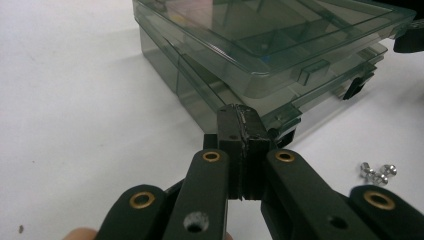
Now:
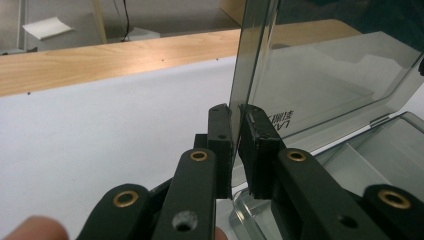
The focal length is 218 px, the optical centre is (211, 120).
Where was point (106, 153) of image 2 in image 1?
[38, 16]
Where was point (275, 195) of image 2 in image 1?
on the gripper
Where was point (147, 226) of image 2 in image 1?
on the gripper
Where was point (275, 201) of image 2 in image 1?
on the gripper
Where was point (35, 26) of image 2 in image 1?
out of view
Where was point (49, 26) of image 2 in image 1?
out of view
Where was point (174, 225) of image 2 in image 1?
on the gripper
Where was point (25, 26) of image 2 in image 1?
out of view
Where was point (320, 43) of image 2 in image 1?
out of view
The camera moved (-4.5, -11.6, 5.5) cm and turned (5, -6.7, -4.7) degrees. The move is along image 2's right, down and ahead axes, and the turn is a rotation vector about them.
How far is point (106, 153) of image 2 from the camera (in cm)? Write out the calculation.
Same point in image 1: (38, 16)
Lens distortion: small
Corrected for the turn = (38, 16) rotated by (-5, 6.7, 4.7) degrees = (89, 34)
Shift in y = 34 − 153 = -119 px
Pixels from centre = 34 − 120 = -86 px
Depth = (focal length × move down − pixels from centre × move ahead) / shift = (218 × (-11.6) − (-86) × 5.5) / (-119) = (-2528.8 − (-473)) / (-119) = -2055.8 / (-119) = 17.3 cm
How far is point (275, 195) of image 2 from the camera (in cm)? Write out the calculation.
Same point in image 1: it moves with the camera, so can't triangulate
Depth by eye ≈ 7.8 cm
